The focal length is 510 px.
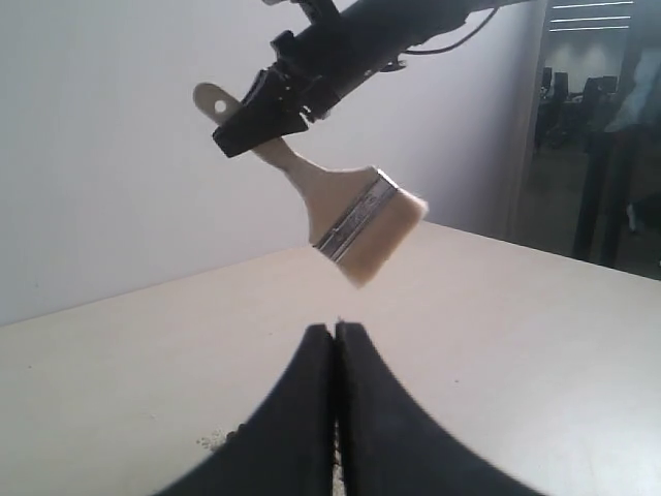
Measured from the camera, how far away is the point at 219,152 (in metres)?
0.763

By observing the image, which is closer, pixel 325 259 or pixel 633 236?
pixel 325 259

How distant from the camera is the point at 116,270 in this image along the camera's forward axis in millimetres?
710

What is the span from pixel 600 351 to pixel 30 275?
683 millimetres

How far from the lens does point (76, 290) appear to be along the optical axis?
0.683m

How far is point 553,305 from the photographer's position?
68.9 centimetres

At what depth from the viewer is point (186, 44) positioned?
68.8 cm

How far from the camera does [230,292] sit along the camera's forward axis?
73.2 centimetres

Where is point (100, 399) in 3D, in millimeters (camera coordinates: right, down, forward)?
(-219, 168, 493)

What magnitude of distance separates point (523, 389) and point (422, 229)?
0.543 m

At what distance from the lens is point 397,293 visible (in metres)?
0.726

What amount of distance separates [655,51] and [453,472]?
4.203 ft

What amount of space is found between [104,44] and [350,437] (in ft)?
2.168

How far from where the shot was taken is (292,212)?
890 mm

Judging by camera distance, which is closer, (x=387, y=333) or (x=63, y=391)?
(x=63, y=391)

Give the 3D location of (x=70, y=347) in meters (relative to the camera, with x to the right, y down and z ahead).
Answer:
(-0.295, 0.140, 0.587)

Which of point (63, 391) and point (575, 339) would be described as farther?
point (575, 339)

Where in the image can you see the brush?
(351,216)
